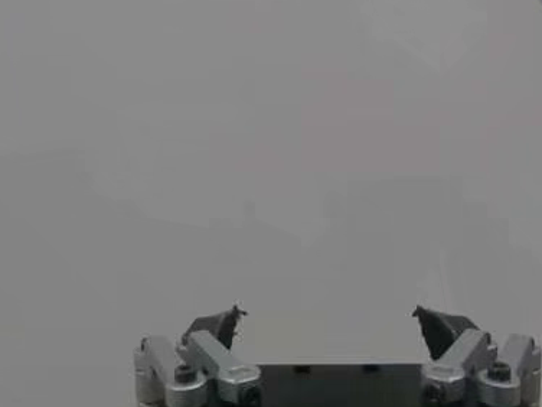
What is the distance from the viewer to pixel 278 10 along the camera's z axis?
1.883ft

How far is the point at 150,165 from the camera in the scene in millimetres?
579

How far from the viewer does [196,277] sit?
0.588 metres

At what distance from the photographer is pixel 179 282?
588 mm

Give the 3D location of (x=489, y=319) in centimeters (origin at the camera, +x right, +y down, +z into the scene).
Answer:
(29.3, 15.5, 61.3)

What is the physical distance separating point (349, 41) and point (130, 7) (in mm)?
263

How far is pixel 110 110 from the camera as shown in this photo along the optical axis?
575 millimetres

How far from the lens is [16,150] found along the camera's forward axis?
1.892 ft

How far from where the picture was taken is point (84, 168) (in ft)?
1.897

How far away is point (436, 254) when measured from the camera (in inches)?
23.73

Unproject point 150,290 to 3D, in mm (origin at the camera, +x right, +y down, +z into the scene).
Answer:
(-146, 106, 588)

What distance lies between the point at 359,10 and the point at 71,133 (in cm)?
37.7

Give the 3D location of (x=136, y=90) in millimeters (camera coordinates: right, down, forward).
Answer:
(-159, -134, 574)

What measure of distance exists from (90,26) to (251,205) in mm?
281

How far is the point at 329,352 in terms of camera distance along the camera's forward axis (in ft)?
2.002

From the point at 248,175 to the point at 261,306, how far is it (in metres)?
0.166

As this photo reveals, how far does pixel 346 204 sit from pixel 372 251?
0.069 metres

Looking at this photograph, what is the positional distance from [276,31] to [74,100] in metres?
0.253
